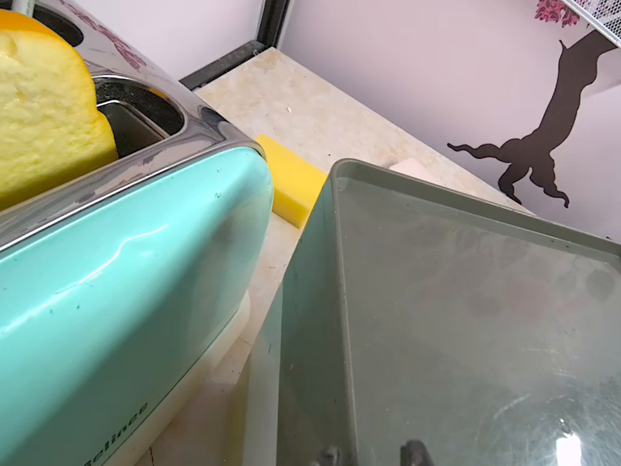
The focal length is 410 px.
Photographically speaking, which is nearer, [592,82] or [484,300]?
[484,300]

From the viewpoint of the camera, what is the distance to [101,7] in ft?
1.368

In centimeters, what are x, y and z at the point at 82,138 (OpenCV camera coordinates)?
(-8.5, -3.4, 16.9)

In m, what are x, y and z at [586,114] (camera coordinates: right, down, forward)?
(0.473, -0.190, 0.633)

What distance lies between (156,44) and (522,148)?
0.609 m

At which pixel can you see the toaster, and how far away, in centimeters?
(1, 300), 12.1 centimeters

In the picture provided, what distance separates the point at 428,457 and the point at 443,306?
0.080 m

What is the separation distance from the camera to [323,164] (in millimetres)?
541

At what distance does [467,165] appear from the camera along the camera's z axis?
76.7 cm

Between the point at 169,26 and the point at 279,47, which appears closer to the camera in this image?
the point at 169,26

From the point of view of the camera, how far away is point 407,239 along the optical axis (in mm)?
173

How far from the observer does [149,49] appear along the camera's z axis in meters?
0.502

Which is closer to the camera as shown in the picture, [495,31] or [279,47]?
[495,31]

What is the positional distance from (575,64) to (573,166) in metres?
0.171

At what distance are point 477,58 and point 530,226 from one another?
1.827 feet

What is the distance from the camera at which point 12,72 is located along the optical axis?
0.453 feet

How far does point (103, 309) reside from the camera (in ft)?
0.471

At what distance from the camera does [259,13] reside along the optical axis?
0.708 m
